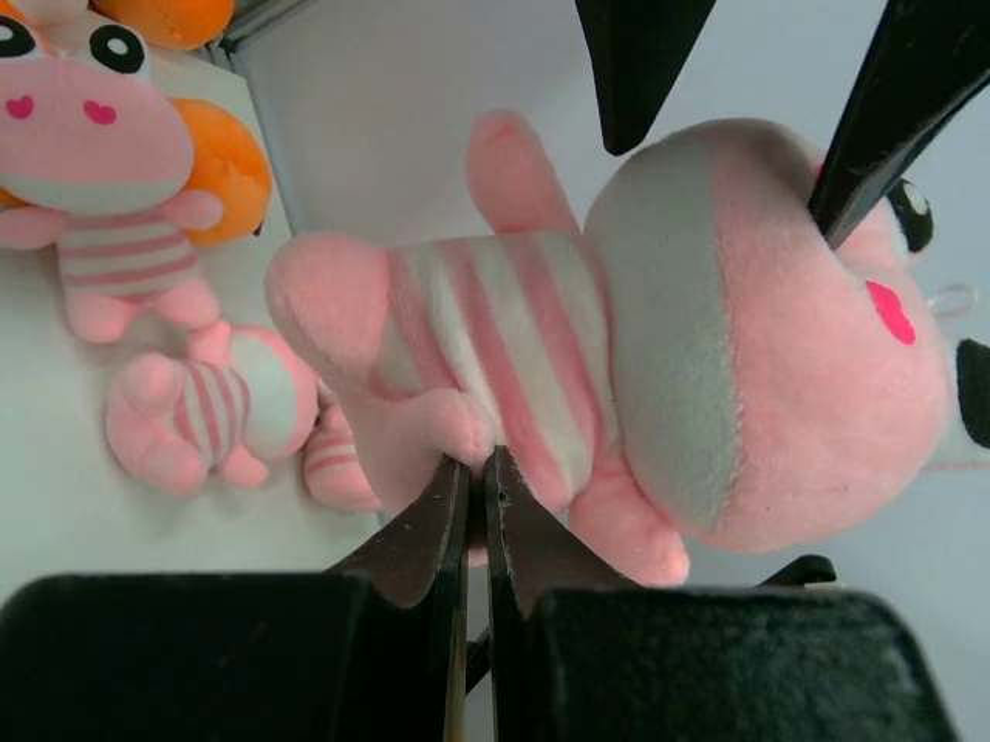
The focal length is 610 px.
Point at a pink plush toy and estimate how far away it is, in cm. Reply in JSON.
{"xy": [232, 408], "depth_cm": 45.1}
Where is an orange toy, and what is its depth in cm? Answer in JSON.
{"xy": [170, 23], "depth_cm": 52.4}
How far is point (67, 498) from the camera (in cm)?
39.0
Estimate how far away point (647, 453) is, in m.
0.15
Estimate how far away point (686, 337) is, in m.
0.14
